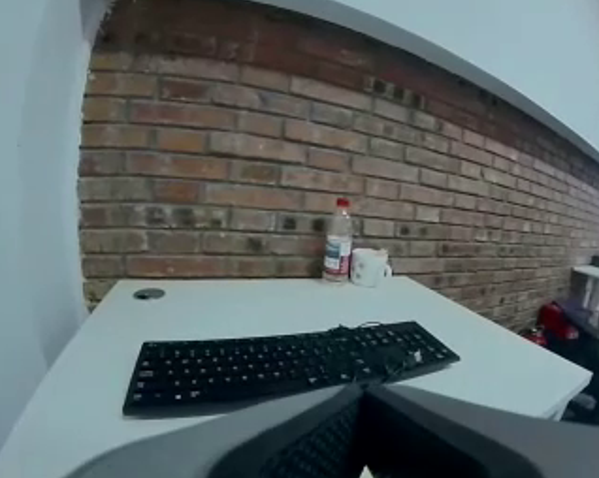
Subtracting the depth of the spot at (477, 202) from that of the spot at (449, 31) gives -30.7 cm.
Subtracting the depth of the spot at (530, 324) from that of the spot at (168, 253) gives -50.2 cm.
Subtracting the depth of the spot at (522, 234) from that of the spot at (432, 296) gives -33.7 cm.
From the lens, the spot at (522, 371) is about 33.6 cm away.
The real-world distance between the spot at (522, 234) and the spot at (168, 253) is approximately 132.1 cm.
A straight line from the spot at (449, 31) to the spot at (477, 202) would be 58.1 cm long.
